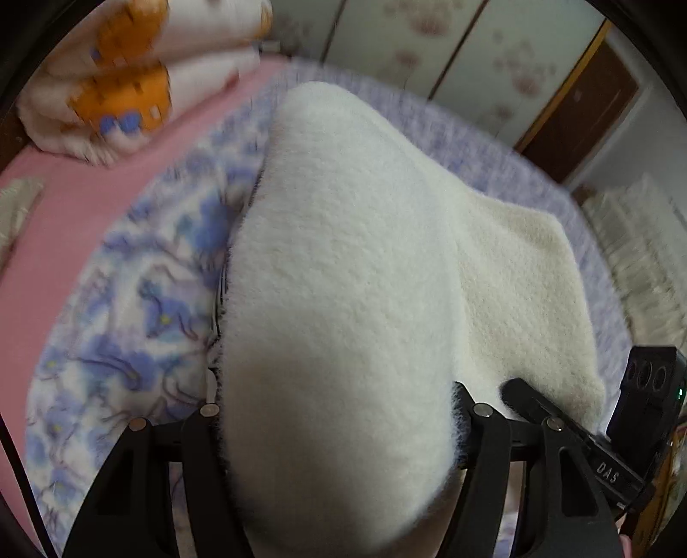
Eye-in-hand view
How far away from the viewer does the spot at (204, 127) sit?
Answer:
37.2 cm
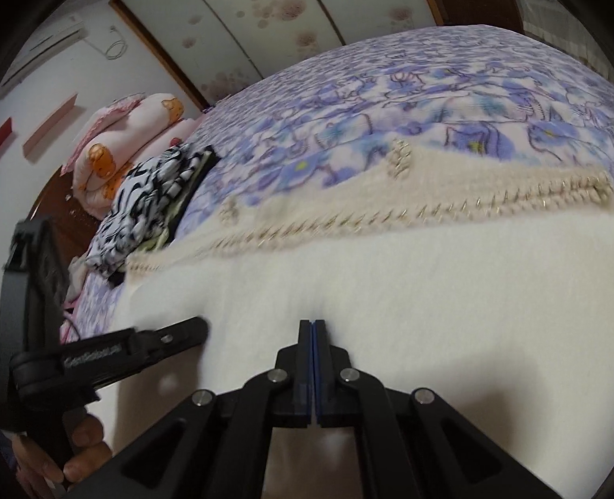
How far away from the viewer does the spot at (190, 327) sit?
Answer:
14.4 cm
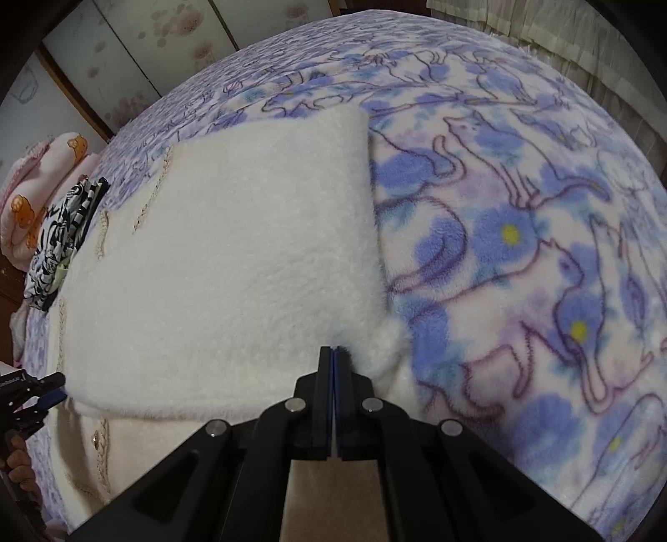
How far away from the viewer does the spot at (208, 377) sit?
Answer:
13.2 cm
